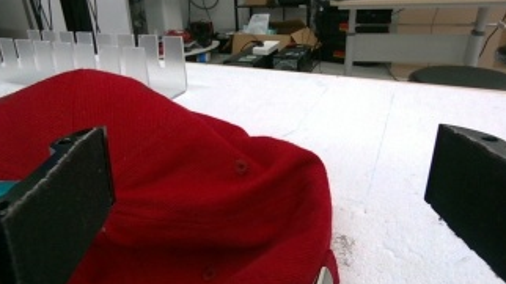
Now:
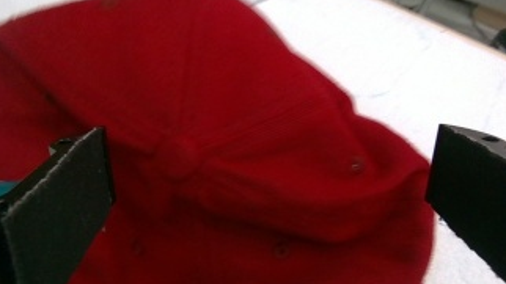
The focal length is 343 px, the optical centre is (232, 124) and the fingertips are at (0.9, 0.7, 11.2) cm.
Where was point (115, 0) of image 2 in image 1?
[10, 96]
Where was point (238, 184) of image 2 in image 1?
[139, 206]
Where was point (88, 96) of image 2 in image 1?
out of view
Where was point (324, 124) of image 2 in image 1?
[201, 140]
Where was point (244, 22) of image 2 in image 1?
[119, 84]
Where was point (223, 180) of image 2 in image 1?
[125, 207]
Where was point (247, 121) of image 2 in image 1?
[136, 152]
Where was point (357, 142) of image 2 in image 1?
[235, 148]
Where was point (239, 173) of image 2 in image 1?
[138, 196]
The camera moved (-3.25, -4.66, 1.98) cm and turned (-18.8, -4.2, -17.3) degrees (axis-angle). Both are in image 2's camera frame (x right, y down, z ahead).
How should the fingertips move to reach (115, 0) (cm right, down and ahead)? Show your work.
Match in image 1: (10, 96)
Lens distortion: small
Without the rotation = (10, 96) rotated by (18.8, 4.2, 17.3) degrees = (58, -88)
Parallax in y = -88 - 0 = -88 px
Pixels from centre = -88 - 124 = -212 px
Depth = (focal length * move down - pixels from centre * move ahead) / parallax = (343 * (-4.66) - (-212) * 1.98) / (-88) = (-1598.38 - (-419.76)) / (-88) = -1178.62 / (-88) = 13.4 cm
Right of the camera = (x - centre x) * depth / focal length = (115 - 232) * 13.4 / 343 = -4.6 cm
Down from the camera = (y - centre y) * depth / focal length = (0 - 124) * 13.4 / 343 = -4.8 cm
Offset = (right, down, depth) - fingertips = (-4.6, -4.8, 13.4) - (0.9, 0.7, 11.2) = (-5.5, -5.5, 2.2) cm
Would closing now pinch that exact spot? no
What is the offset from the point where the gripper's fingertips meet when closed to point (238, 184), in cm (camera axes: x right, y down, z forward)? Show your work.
Match in image 1: (139, 206)
Lens distortion: small
Without the rotation = (139, 206) rotated by (18.8, 4.2, 17.3) degrees = (163, 66)
Parallax in y = 66 - 184 = -118 px
Pixels from centre = 66 - 124 = -58 px
Depth = (focal length * move down - pixels from centre * move ahead) / parallax = (343 * (-4.66) - (-58) * 1.98) / (-118) = (-1598.38 - (-114.84)) / (-118) = -1483.54 / (-118) = 12.6 cm
Right of the camera = (x - centre x) * depth / focal length = (238 - 232) * 12.6 / 343 = 0.2 cm
Down from the camera = (y - centre y) * depth / focal length = (184 - 124) * 12.6 / 343 = 2.2 cm
Offset = (right, down, depth) - fingertips = (0.2, 2.2, 12.6) - (0.9, 0.7, 11.2) = (-0.7, 1.5, 1.4) cm
Would closing now pinch that exact spot? no
